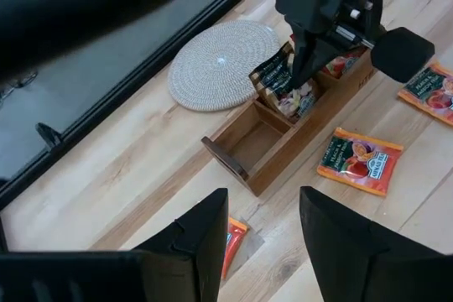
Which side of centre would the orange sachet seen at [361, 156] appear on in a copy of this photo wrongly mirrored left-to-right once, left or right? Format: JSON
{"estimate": "left"}
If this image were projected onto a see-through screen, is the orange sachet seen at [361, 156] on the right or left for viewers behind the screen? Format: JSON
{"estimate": "left"}
